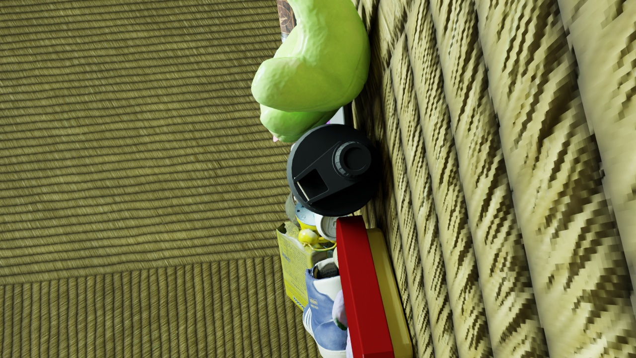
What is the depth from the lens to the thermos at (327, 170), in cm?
46.4
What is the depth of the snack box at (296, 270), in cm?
85.6
